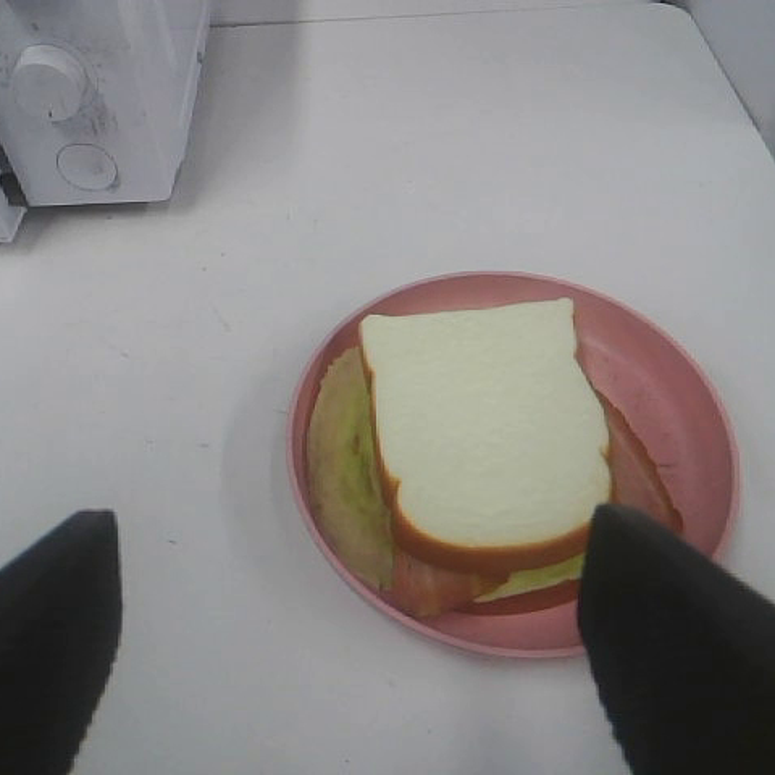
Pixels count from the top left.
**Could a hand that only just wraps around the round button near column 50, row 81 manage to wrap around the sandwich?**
no

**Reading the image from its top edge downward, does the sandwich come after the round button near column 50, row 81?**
yes

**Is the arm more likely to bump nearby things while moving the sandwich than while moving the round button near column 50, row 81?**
yes

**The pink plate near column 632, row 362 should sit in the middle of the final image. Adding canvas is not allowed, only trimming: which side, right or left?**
left

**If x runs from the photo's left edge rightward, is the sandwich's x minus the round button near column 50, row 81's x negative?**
no

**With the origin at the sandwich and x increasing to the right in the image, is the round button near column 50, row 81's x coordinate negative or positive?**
negative

